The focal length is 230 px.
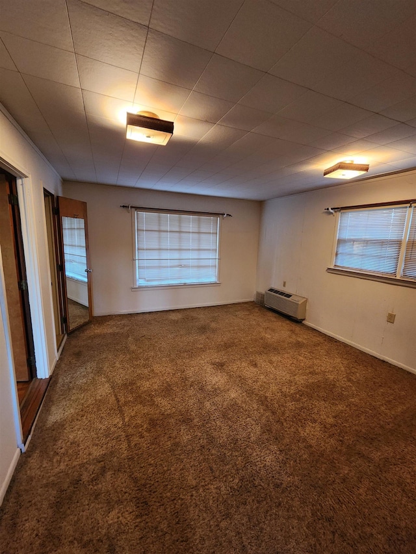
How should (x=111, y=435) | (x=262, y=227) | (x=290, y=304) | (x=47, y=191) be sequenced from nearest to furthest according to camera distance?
(x=111, y=435), (x=47, y=191), (x=290, y=304), (x=262, y=227)

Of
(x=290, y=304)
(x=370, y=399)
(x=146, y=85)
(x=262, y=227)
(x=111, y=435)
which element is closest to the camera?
(x=146, y=85)

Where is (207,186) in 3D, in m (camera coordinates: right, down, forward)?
(-0.01, -1.59, 3.99)

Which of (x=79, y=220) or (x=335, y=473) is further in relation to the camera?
(x=79, y=220)

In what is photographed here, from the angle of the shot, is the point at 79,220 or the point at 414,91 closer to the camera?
the point at 414,91

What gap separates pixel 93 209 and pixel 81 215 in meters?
0.50

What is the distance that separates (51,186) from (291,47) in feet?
10.5

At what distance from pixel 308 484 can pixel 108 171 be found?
13.0ft

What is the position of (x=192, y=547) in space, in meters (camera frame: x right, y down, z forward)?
(-0.08, 1.37, 1.15)

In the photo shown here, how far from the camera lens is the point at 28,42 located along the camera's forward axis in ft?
3.63

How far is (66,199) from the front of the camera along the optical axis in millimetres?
3400

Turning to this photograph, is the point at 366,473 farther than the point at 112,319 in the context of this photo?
No

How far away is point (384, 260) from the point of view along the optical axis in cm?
310

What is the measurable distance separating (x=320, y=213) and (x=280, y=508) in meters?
3.94

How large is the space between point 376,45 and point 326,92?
343 millimetres

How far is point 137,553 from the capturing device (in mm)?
1121

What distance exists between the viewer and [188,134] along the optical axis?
6.68 feet

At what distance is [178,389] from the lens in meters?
2.37

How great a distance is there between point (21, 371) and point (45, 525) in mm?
1631

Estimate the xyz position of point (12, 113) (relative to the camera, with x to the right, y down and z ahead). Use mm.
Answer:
(-1478, -1240, 1726)

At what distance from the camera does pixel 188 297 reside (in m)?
5.12

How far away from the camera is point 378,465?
1.61 meters

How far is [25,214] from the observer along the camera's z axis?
7.02 feet
